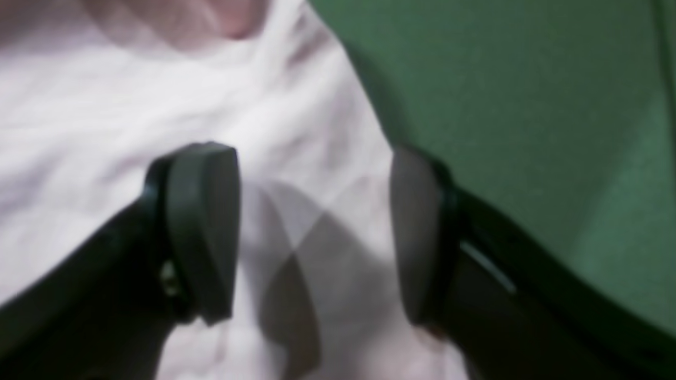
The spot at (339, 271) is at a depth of 0.121 m.
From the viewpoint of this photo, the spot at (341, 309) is 0.118 m away.
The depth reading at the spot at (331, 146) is 0.128 m.
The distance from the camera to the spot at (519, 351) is 0.068 m.
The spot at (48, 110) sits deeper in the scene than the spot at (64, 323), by 0.085 m.
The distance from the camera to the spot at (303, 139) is 0.128 m.
